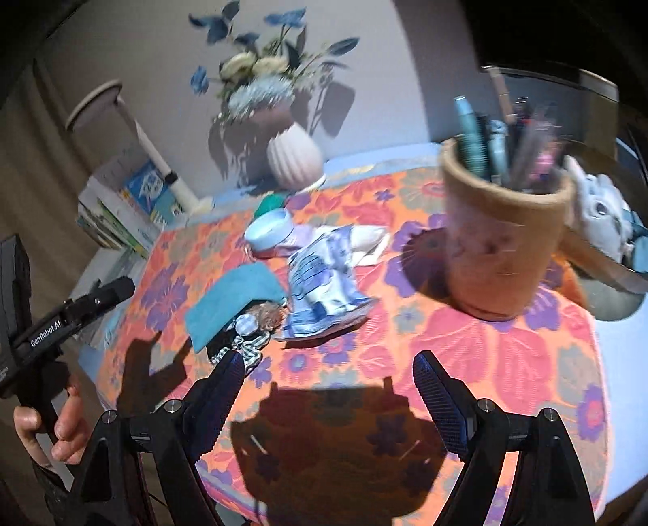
<question>Between point <498, 289> and the pen cup at <502, 242>, what's closest to the camera?</question>
<answer>pen cup at <502, 242></answer>
<question>What's the depth of point <309, 209> in this frame in cm? Round it.</question>
<answer>37</answer>
<question>distance from point <309, 209> to the pen cup at <502, 242> in cm? Round it.</question>
<answer>30</answer>
<question>Guess how far point <246, 182> is from the lens. Use cm. Round it.</question>
<answer>58</answer>
<question>How far back from the lens is point <527, 210> in cm? Round it.</question>
<answer>9</answer>
<question>Point <378, 159> nearer to the lens than point <269, 340>?</question>
<answer>no</answer>
<question>Quick one: depth of point <475, 137> in cm? Round it.</question>
<answer>12</answer>
<question>What distance is there between point <527, 210> and point <378, 159> in cm? Round it.</question>
<answer>38</answer>
